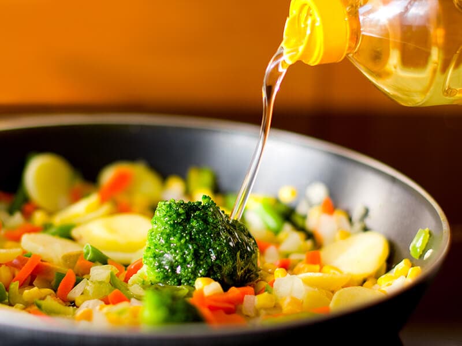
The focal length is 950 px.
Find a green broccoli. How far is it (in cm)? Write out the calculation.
Pixel: (198, 245)
Opposite edges: (148, 234), (256, 258)
Apparent size = √((256 - 148)² + (258 - 234)²) = 111 px
Physical size ≈ 4.7 cm
Distance = focal length × physical size / apparent size = 950 × 4.7 / 111 = 40.2 cm
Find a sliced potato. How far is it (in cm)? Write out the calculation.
Pixel: (115, 233)
Opposite edges: (72, 235), (148, 229)
Apparent size = √((148 - 72)² + (235 - 229)²) = 76 px
Physical size ≈ 3.7 cm
Distance = focal length × physical size / apparent size = 950 × 3.7 / 76 = 46.2 cm
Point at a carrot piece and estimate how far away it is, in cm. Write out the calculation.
Pixel: (21, 231)
Opposite edges: (5, 236), (41, 226)
Apparent size = √((41 - 5)² + (236 - 226)²) = 37 px
Physical size ≈ 1.8 cm
Distance = focal length × physical size / apparent size = 950 × 1.8 / 37 = 46.2 cm
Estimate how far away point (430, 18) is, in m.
0.402
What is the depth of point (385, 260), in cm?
43.5
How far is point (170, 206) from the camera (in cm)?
40.7
